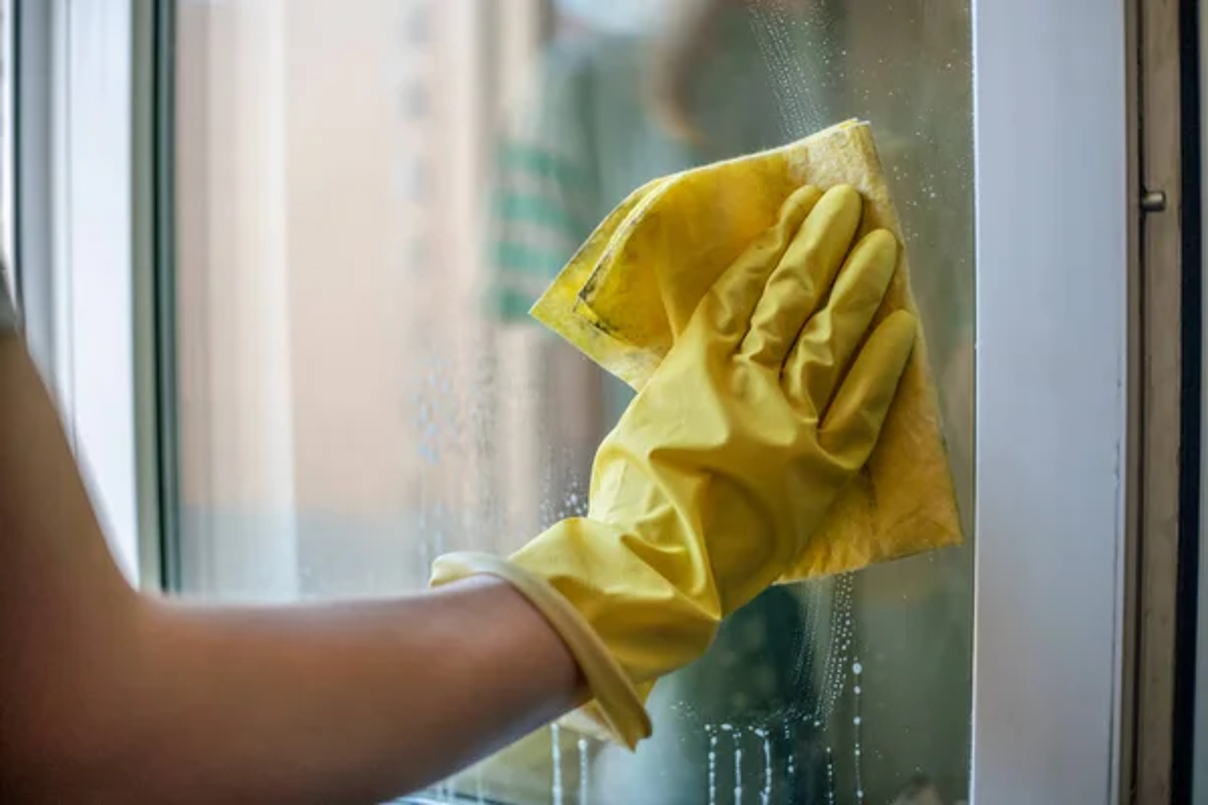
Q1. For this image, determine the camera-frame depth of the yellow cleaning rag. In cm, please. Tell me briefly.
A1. 61.9 cm.

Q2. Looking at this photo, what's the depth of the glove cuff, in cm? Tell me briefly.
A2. About 53.3 cm.

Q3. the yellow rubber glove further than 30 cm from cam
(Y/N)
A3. Y

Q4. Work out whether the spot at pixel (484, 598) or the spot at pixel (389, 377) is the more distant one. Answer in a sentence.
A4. The spot at pixel (389, 377) lies farther out.

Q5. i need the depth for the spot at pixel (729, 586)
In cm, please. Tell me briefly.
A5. Somewhere near 58.7 cm.

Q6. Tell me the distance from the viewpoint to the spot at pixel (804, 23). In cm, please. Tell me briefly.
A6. Close to 66.9 cm.

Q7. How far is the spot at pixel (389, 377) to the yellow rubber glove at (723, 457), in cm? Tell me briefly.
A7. approx 30.3 cm

